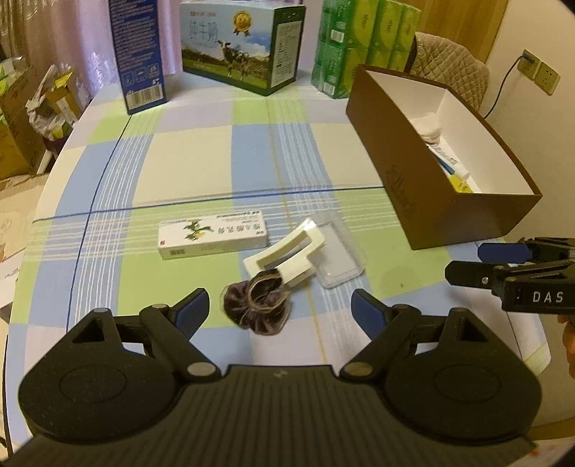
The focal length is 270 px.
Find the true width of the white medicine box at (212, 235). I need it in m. About 0.045 m.
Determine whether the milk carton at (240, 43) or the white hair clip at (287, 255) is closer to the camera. The white hair clip.
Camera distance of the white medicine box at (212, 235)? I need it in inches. It's roughly 11.6 in from the lens.
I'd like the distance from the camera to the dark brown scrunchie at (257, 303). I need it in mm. Looks like 233 mm.
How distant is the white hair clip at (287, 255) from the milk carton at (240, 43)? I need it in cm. Around 45.0 cm.
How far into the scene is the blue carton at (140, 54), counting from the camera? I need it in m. It's about 0.374 m away.
